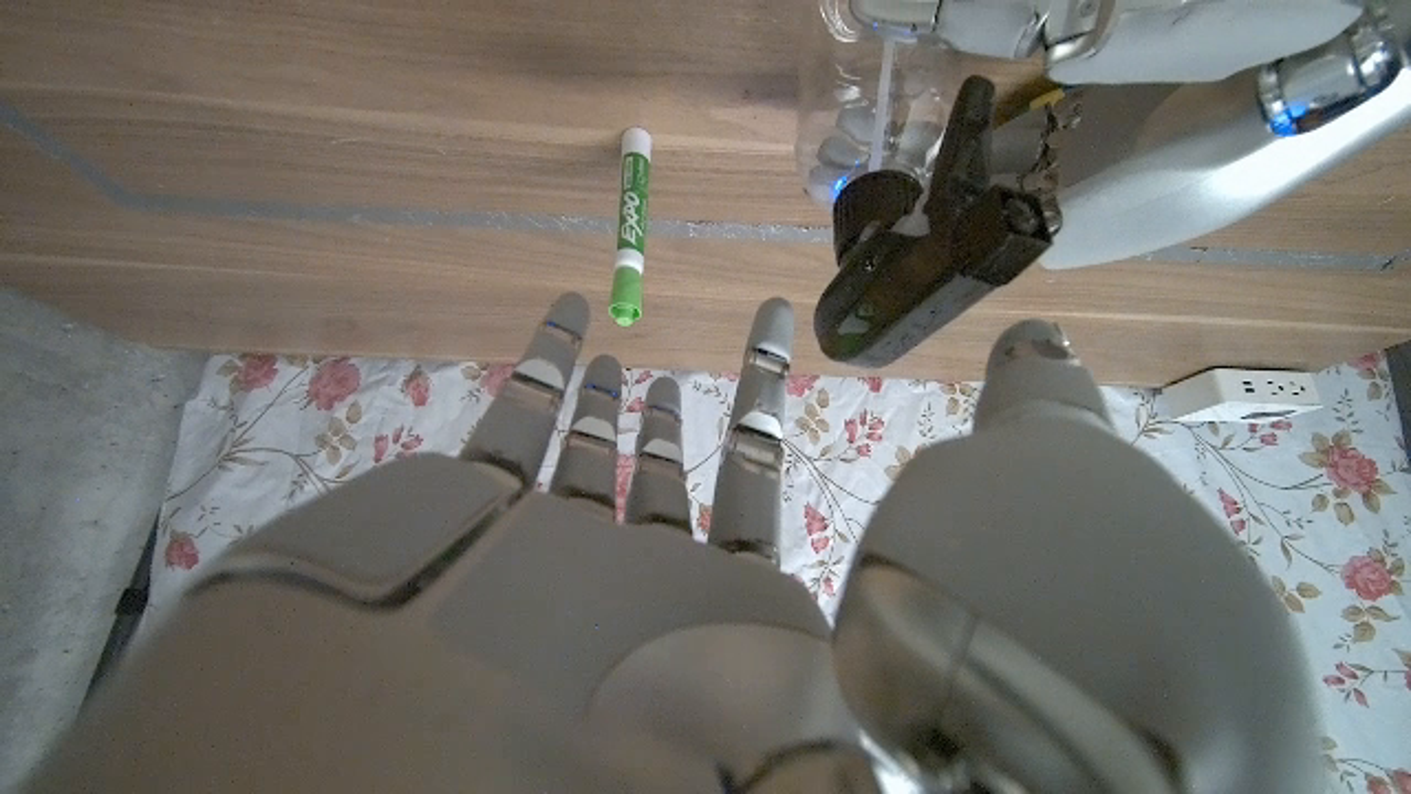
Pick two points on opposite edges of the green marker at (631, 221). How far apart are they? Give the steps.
True size ≈ 12.1 cm
Opposite edges: (624, 325), (639, 129)
Size in pixels = √((639 - 624)² + (325 - 129)²) = 197 px
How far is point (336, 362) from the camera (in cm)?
60.4
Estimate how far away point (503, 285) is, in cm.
45.4
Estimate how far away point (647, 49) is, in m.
0.26
